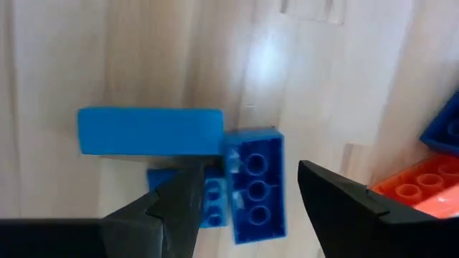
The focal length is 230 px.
> How far off is the long blue studded bar @ column 149, row 130 from the hand's fingertips? In cm, please. Format: JSON
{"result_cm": 5.9}
> How far off is the shorter blue studded brick @ column 252, row 185 from the hand's fingertips? In cm, please. Format: JSON
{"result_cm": 2.4}
